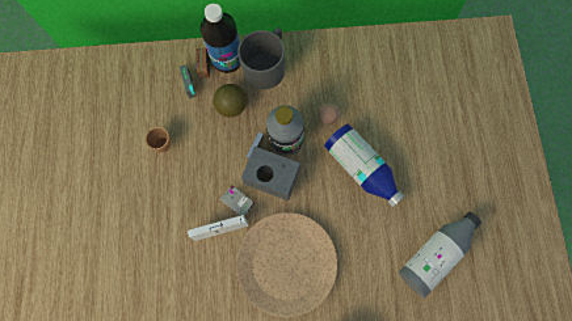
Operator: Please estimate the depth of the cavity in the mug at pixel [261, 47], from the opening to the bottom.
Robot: 3 inches
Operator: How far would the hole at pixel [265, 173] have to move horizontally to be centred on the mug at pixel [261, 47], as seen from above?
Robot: 9 inches
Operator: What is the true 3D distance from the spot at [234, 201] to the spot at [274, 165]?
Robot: 4 inches
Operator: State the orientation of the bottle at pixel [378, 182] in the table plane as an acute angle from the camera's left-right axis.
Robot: 50 deg
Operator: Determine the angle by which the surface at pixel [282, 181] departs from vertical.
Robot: 89 deg
